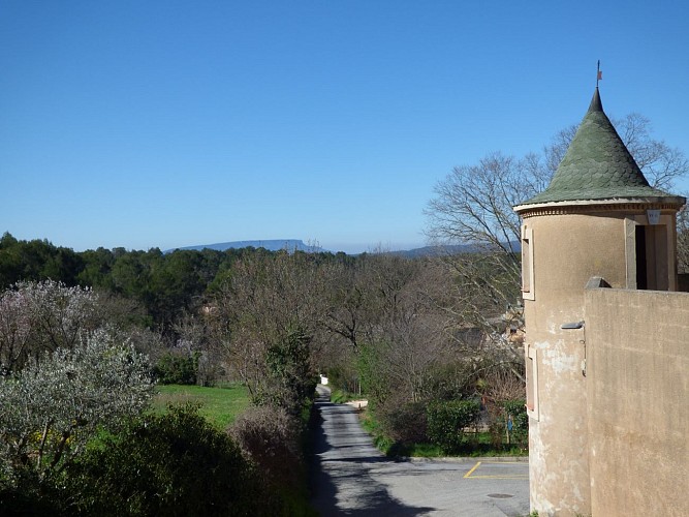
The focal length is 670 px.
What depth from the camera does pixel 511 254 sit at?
28703 millimetres

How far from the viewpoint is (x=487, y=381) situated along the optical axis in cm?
2986

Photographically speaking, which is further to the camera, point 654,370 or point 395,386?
point 395,386

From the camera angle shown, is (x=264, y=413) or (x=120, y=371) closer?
(x=120, y=371)

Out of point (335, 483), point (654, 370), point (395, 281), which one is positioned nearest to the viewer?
point (654, 370)

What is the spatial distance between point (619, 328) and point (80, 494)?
829cm

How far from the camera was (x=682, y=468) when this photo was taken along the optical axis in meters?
8.18

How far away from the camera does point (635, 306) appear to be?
952 centimetres

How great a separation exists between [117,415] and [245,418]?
19.9ft

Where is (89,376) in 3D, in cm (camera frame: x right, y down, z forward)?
(-421, 195, 1105)

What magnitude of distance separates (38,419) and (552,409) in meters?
8.97

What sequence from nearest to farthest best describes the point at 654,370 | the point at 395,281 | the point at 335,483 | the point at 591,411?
1. the point at 654,370
2. the point at 591,411
3. the point at 335,483
4. the point at 395,281

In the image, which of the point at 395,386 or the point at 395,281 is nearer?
the point at 395,386

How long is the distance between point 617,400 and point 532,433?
11.8 ft

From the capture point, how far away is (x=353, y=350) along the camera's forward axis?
4056cm

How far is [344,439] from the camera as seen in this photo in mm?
28516

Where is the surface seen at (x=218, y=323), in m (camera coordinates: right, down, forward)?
(-6.63, 3.40, 35.22)

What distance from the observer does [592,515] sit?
1155 centimetres

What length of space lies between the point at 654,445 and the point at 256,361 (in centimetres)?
1614

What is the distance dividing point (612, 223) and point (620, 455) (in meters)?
4.17

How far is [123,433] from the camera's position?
435 inches

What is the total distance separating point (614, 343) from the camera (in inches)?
405

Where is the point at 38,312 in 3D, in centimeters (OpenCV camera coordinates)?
(-1347, 239, 2948)
